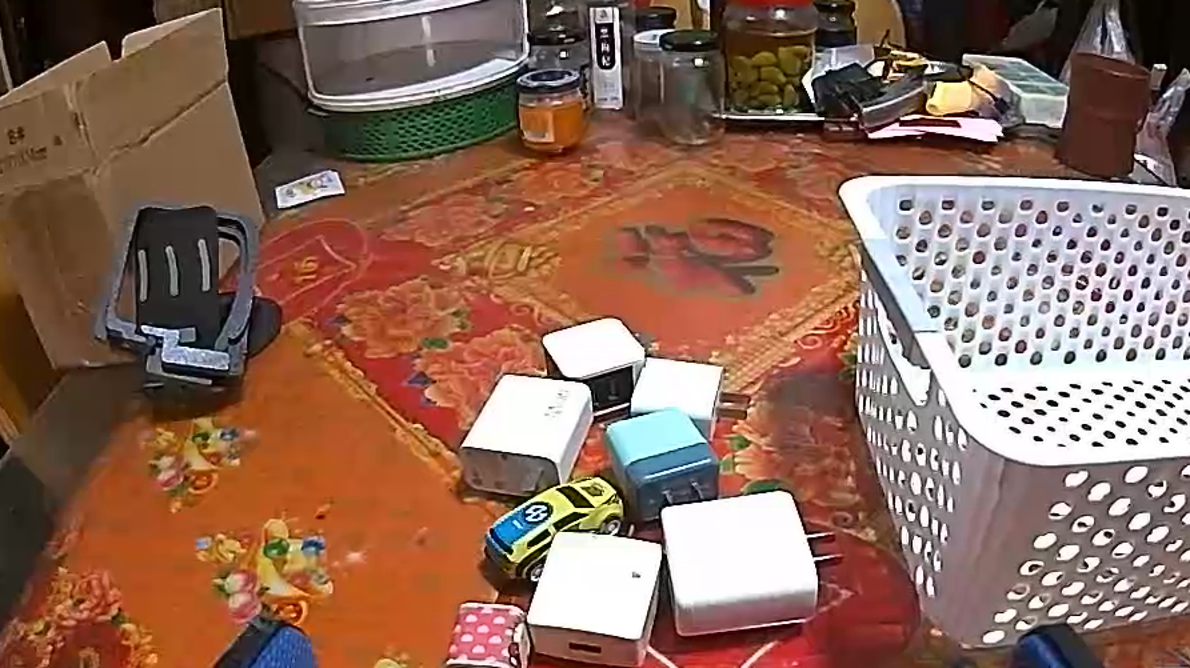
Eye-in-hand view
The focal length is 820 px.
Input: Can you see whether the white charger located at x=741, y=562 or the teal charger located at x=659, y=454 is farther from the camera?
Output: The teal charger is the more distant one.
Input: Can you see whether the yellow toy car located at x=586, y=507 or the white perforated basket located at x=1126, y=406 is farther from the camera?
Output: The white perforated basket is the more distant one.
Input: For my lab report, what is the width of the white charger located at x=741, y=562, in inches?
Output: Something like 2.2 in.
